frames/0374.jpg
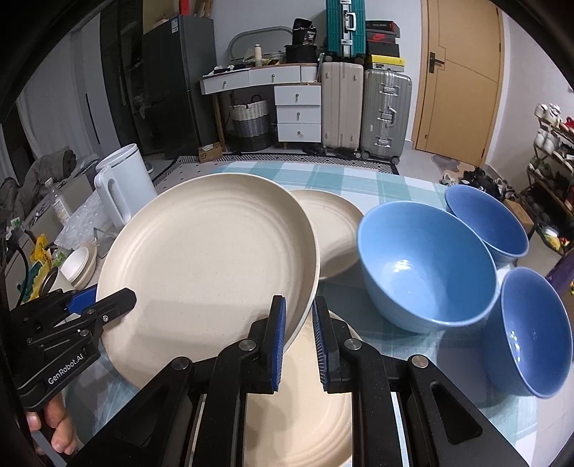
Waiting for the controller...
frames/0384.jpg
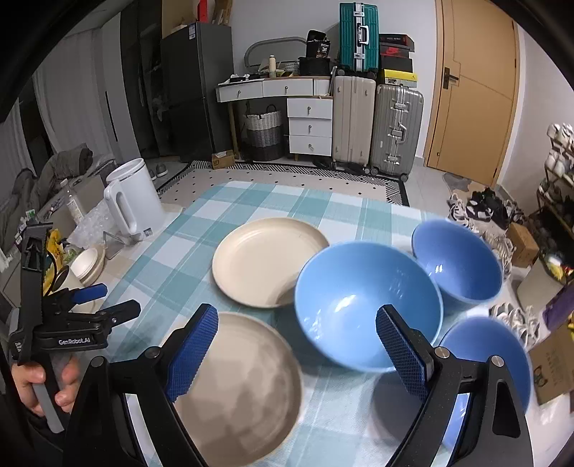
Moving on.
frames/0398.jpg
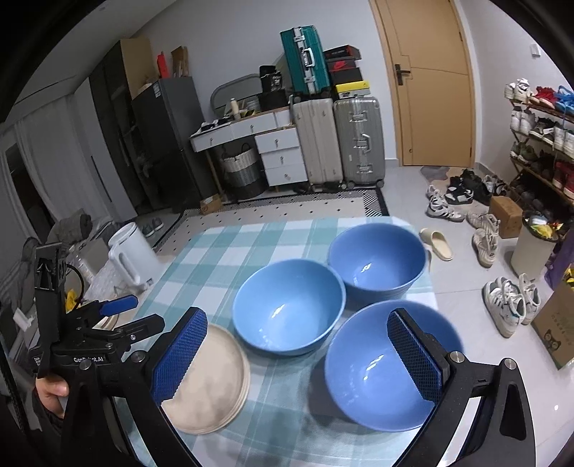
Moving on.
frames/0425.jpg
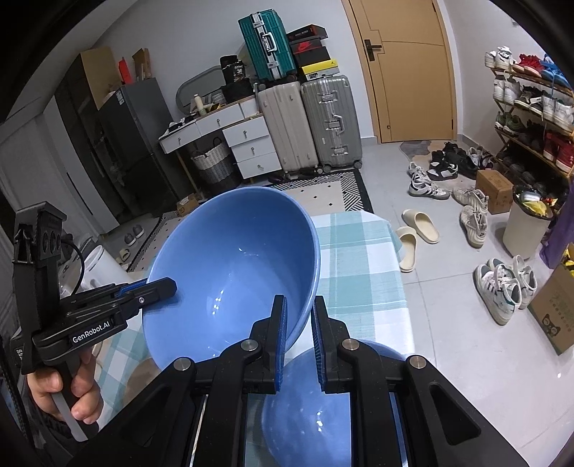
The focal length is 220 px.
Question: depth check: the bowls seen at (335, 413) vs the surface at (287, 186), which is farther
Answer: surface at (287, 186)

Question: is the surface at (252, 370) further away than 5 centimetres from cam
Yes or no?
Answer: yes

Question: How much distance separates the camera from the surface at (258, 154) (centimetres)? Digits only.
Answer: 185.2

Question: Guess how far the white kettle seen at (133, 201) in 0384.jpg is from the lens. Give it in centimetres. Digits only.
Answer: 54.1

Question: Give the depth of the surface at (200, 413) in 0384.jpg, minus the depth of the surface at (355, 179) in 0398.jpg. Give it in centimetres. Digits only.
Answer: -171.2

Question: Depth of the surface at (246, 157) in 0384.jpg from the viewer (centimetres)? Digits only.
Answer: 216.2

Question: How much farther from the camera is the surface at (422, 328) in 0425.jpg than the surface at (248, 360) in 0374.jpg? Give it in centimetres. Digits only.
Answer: 69.5

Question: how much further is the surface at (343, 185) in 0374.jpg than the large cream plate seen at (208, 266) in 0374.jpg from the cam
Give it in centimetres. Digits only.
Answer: 33.5

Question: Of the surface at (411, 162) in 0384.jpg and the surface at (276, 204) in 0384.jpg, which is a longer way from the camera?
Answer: surface at (411, 162) in 0384.jpg

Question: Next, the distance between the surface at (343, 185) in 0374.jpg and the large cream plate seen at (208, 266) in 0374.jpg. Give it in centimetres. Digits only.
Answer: 41.1

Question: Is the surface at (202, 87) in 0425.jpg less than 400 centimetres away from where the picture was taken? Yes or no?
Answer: yes

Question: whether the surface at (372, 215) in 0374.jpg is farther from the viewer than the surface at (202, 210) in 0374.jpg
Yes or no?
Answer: yes

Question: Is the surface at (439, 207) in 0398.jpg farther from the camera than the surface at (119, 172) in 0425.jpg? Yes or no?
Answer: no

